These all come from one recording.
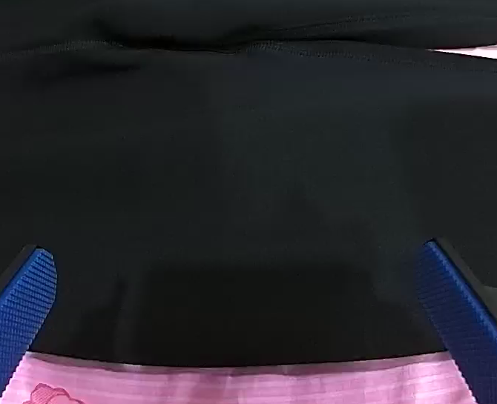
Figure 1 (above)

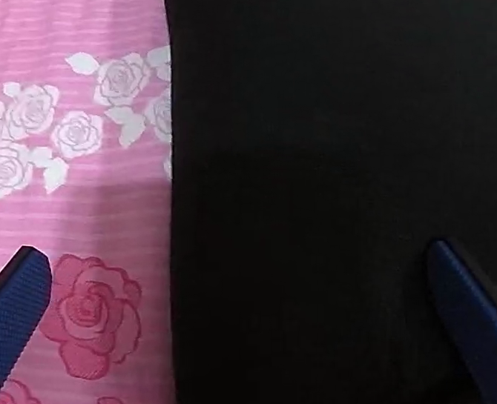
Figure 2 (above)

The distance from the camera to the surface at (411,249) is 108 millimetres.
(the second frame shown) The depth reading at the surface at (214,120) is 118 millimetres.
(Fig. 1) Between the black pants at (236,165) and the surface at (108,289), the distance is 81 millimetres.
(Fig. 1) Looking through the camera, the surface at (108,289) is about 186 millimetres away.
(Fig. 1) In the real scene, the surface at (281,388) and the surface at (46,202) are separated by 139 millimetres, point to point.
